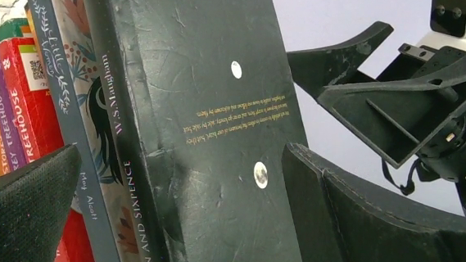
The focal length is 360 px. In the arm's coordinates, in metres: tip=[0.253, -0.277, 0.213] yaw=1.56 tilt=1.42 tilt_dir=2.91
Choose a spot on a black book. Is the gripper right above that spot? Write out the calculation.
Black book: at (202, 100)
Going straight down, the gripper lands at: (177, 151)
Error right in the picture ~ 0.014 m
Error up in the picture ~ 0.027 m
Picture right, in the arm's axes = (cos(yaw), sin(yaw)) = (cos(1.56), sin(1.56)) = (0.011, 1.000)
Picture up, in the arm's axes = (-sin(yaw), cos(yaw)) = (-1.000, 0.011)
Move = error right * picture right + error up * picture up = 0.014 * (0.011, 1.000) + 0.027 * (-1.000, 0.011) = (-0.027, 0.014) m
New position = tip + move = (0.253, -0.277) + (-0.027, 0.014) = (0.226, -0.263) m
Length of the move = sqrt((-0.027)**2 + 0.014**2) = 0.030 m
Lined up (within 0.02 m)? 0.030 >= 0.02, so no
